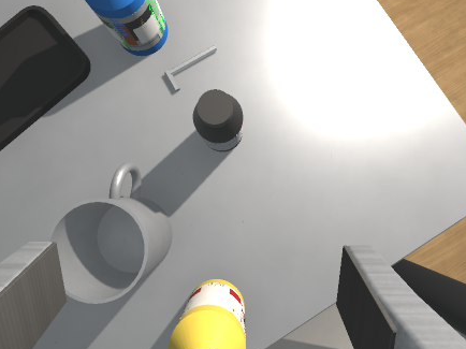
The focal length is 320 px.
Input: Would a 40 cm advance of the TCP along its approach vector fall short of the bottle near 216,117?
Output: No
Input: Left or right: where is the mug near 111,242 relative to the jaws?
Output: Left
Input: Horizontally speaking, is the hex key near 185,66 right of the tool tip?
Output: No
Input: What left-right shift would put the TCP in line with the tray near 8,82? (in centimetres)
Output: 26.9 cm to the left
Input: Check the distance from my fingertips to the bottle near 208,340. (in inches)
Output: 7.7 in
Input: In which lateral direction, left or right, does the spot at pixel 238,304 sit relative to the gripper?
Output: Right
